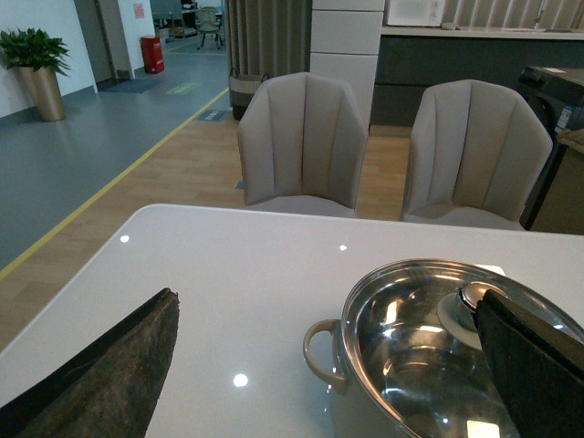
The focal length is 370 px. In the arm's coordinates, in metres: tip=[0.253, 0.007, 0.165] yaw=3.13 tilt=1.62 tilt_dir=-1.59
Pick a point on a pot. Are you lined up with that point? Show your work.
Pot: pixel (411, 376)
Where the gripper would land if lowered vertically: below the image
Offset right in the image ≈ 0.140 m
Offset up in the image ≈ 0.212 m
Image right, in the arm's axes = (cos(yaw), sin(yaw)) = (cos(3.13), sin(3.13)) = (-1.000, 0.012)
Image up, in the arm's axes = (-sin(yaw), cos(yaw)) = (-0.012, -1.000)
Move = offset right × image right + offset up × image up = 0.140 × (-1.000, 0.012) + 0.212 × (-0.012, -1.000) = (-0.143, -0.210) m
Target = tip + move = (0.253, 0.007) + (-0.143, -0.210) = (0.110, -0.203) m
Length of the move = √((-0.143)² + (-0.210)²) = 0.254 m
Lined up (within 0.02 m)? 0.254 ≥ 0.02, so no
